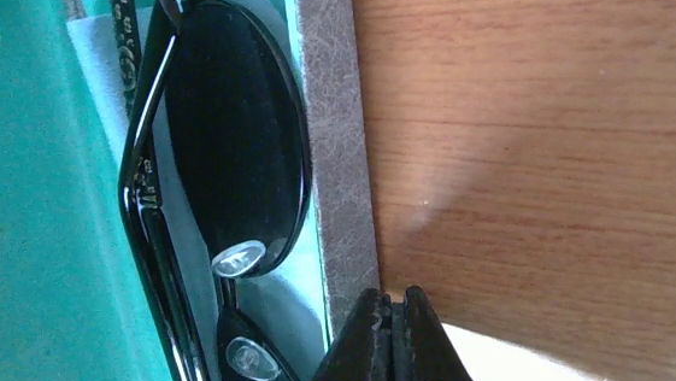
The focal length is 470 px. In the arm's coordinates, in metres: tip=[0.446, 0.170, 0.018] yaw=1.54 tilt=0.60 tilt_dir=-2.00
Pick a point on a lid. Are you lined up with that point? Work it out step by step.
Lid: pixel (36, 218)
Going straight down, the gripper lands at: (405, 292)
Error right in the picture ≈ -0.060 m
Error up in the picture ≈ 0.019 m
Picture right, in the arm's axes = (cos(yaw), sin(yaw)) = (cos(1.54), sin(1.54)) = (0.031, 1.000)
Picture up, in the arm's axes = (-sin(yaw), cos(yaw)) = (-1.000, 0.031)
Move = error right × picture right + error up × picture up = -0.060 × (0.031, 1.000) + 0.019 × (-1.000, 0.031) = (-0.021, -0.059) m
Goal = tip + move = (0.446, 0.170) + (-0.021, -0.059) = (0.425, 0.111) m
Distance to move = √((-0.021)² + (-0.059)²) = 0.063 m
Lined up (within 0.02 m)? 0.063 ≥ 0.02, so no
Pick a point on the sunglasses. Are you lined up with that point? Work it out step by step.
Sunglasses: pixel (236, 134)
Going straight down, the gripper lands at: (405, 292)
Error right in the picture ≈ -0.027 m
Error up in the picture ≈ 0.035 m
Picture right, in the arm's axes = (cos(yaw), sin(yaw)) = (cos(1.54), sin(1.54)) = (0.031, 1.000)
Picture up, in the arm's axes = (-sin(yaw), cos(yaw)) = (-1.000, 0.031)
Move = error right × picture right + error up × picture up = -0.027 × (0.031, 1.000) + 0.035 × (-1.000, 0.031) = (-0.036, -0.026) m
Goal = tip + move = (0.446, 0.170) + (-0.036, -0.026) = (0.410, 0.144) m
Distance to move = √((-0.036)² + (-0.026)²) = 0.044 m
Lined up (within 0.02 m)? 0.044 ≥ 0.02, so no
